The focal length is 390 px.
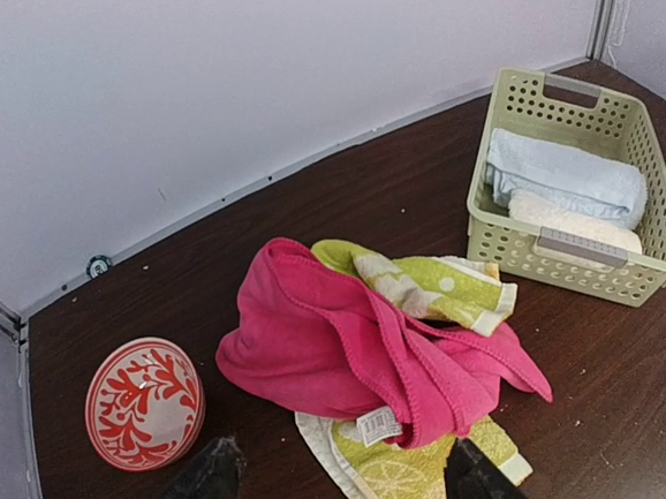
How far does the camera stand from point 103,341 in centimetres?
37.5

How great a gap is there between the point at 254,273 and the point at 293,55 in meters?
0.28

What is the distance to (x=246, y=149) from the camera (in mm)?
476

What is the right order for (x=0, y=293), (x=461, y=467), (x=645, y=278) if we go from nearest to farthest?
(x=461, y=467) → (x=645, y=278) → (x=0, y=293)

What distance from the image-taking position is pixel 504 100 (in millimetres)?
467

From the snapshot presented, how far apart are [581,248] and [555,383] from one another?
0.12m

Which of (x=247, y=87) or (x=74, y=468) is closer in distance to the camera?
(x=74, y=468)

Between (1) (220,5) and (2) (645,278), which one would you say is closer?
(2) (645,278)

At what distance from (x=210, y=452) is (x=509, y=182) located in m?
0.38

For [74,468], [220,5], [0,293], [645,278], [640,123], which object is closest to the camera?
[645,278]

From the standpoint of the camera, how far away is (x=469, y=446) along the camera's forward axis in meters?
0.08

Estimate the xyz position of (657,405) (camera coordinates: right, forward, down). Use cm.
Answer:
(28.9, 24.2, 13.6)

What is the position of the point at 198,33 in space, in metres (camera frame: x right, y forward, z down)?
(-0.142, 0.352, -0.229)

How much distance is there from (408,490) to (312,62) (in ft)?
1.49

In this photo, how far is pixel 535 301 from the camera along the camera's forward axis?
0.33m

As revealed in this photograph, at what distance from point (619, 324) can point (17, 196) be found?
662 millimetres

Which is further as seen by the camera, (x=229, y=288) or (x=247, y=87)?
(x=247, y=87)

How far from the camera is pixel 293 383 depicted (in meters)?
0.28

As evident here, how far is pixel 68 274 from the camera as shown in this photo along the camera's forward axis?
0.46m

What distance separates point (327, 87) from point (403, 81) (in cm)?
12.0

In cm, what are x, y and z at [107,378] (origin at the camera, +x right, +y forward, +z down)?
(-20.0, 29.1, 11.3)

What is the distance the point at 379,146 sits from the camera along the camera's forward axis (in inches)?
19.58

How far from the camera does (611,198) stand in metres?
0.32
